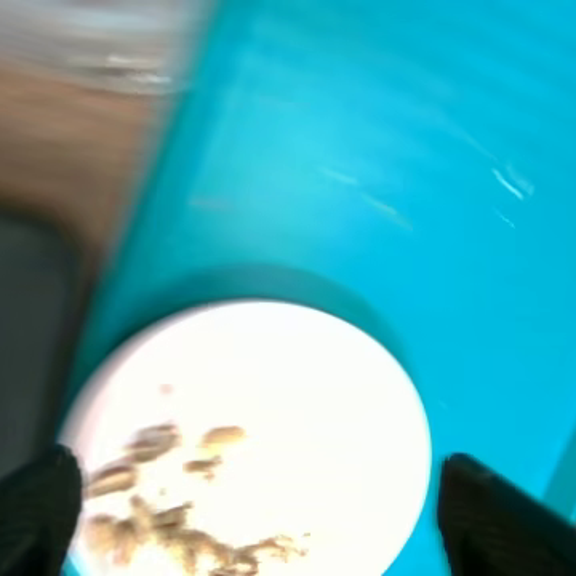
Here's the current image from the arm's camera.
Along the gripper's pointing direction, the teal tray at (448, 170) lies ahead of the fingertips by 200 millimetres.
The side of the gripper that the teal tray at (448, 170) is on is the right.
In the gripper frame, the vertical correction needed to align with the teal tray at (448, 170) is 9 millimetres up.
